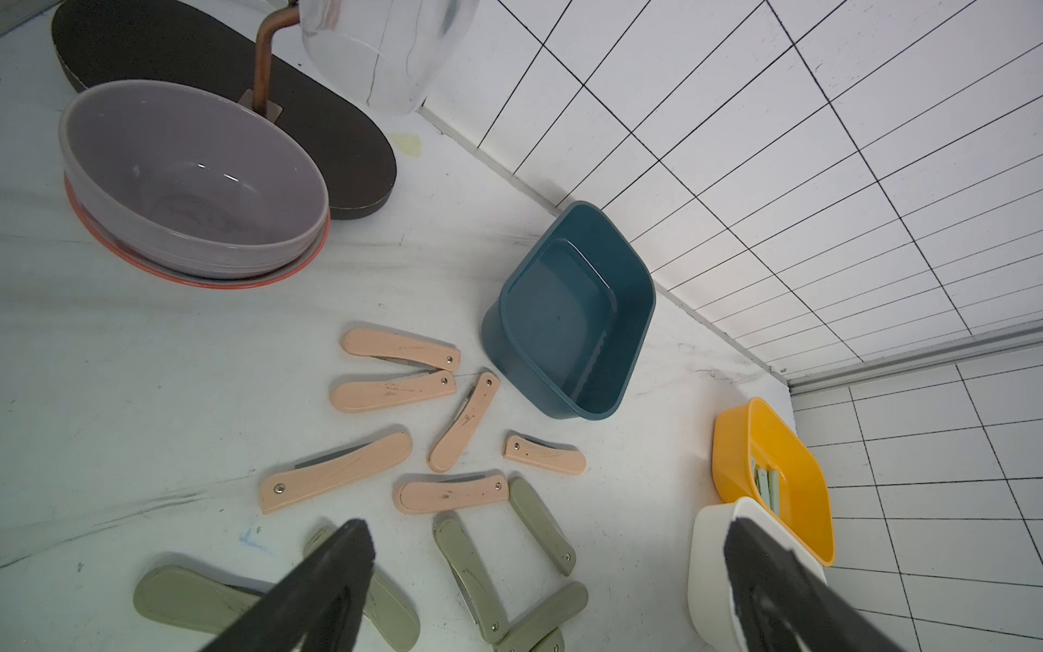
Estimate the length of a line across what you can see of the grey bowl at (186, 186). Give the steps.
True size ≈ 10.9 cm
Edge pixels: (149, 259), (228, 100)
Size in pixels = √((228 - 149)² + (259 - 100)²) = 178 px
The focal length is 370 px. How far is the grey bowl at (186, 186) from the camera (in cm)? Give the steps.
Depth = focal length · true size / size in pixels = 370 · 10.9 / 178 = 22.7 cm
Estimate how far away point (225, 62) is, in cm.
29.6
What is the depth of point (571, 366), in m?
0.435
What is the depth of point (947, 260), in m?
0.533
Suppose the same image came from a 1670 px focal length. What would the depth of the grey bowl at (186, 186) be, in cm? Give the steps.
Depth = focal length · true size / size in pixels = 1670 · 10.9 / 178 = 102.3 cm
